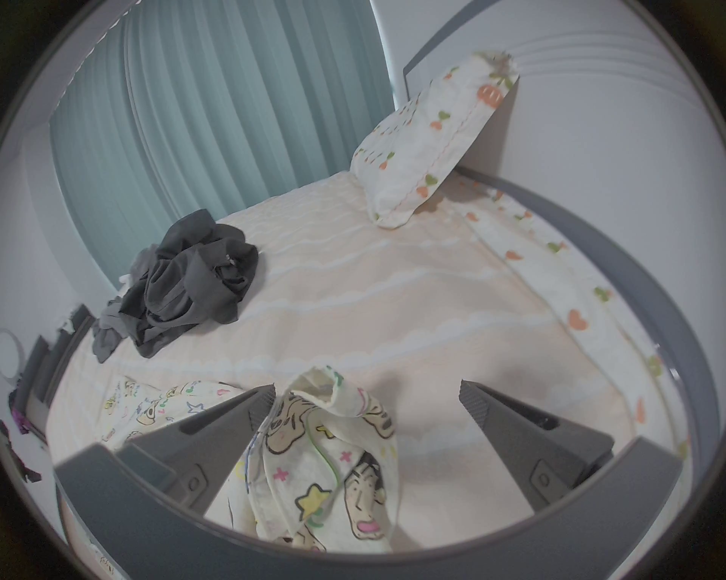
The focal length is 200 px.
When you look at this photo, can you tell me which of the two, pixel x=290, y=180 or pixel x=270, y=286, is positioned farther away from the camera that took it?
pixel x=290, y=180

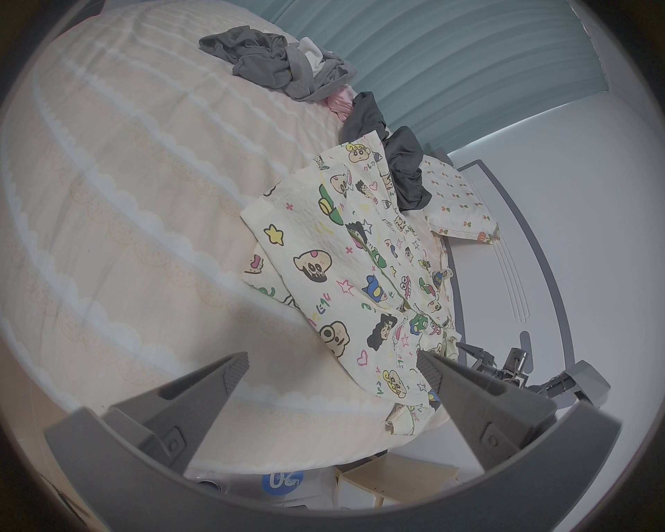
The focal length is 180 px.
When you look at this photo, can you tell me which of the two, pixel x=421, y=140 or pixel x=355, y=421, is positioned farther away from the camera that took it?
pixel x=421, y=140

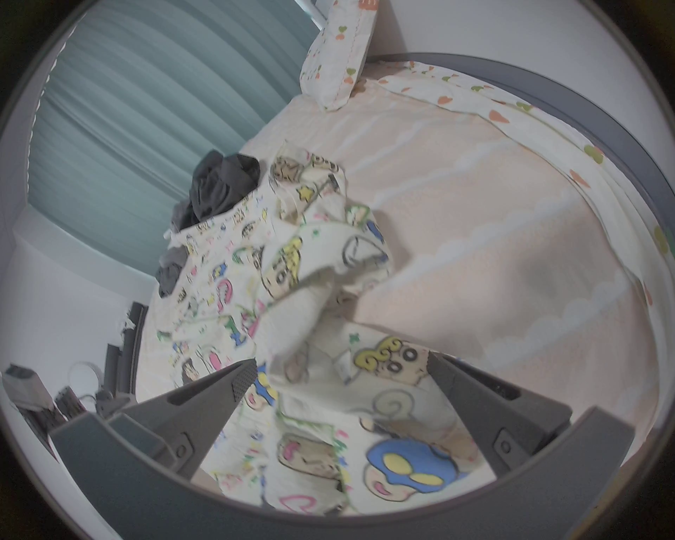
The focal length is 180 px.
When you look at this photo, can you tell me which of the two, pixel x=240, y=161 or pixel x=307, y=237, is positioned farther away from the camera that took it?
pixel x=240, y=161

